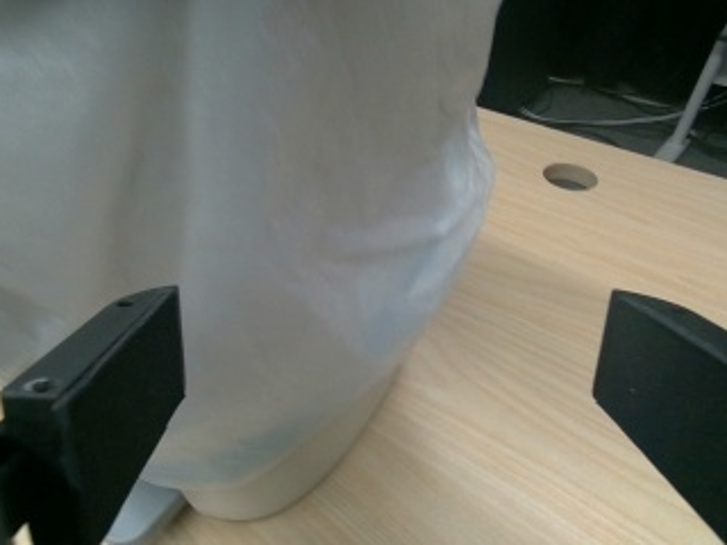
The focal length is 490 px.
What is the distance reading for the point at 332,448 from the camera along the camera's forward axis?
0.813 ft

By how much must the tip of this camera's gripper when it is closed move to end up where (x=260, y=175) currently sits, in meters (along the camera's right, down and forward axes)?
(-0.030, -0.034, 0.015)

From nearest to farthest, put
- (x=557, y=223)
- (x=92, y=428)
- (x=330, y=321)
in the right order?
(x=92, y=428)
(x=330, y=321)
(x=557, y=223)

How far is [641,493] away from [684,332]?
21.8cm

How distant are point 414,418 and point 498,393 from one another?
0.053m

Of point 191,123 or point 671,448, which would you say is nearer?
point 671,448

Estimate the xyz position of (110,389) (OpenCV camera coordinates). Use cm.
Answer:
(-3.6, 1.6, 6.7)

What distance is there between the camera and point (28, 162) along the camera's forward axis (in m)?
0.110

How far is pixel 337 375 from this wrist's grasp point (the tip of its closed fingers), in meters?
0.070

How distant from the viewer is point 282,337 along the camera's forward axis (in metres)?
0.155

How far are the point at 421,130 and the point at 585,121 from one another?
198.8 cm

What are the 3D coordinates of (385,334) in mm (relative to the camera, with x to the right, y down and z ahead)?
(8, 23, 180)

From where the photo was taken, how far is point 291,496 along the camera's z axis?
0.786 feet

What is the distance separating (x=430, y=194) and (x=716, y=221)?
0.347 meters

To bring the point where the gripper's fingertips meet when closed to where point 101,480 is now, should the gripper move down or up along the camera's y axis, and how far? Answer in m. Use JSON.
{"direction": "down", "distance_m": 0.020}

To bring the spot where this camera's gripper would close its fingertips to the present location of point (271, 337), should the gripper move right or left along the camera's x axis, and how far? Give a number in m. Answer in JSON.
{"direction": "left", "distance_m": 0.032}

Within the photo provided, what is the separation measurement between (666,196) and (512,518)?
1.078 ft

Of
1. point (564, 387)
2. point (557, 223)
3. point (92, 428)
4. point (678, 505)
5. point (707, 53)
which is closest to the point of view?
point (92, 428)

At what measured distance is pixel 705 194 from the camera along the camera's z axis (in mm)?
438

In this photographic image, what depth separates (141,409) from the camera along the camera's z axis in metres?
0.077

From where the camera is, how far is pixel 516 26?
1.796m

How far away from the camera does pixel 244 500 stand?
221 mm

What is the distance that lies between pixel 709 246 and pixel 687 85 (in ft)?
6.310

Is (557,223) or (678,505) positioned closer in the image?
(678,505)

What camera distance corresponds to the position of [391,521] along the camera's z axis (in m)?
0.241

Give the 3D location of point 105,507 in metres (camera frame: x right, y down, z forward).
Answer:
(-0.036, 0.033, 0.066)

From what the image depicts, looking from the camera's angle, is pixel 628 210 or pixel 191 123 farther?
pixel 628 210
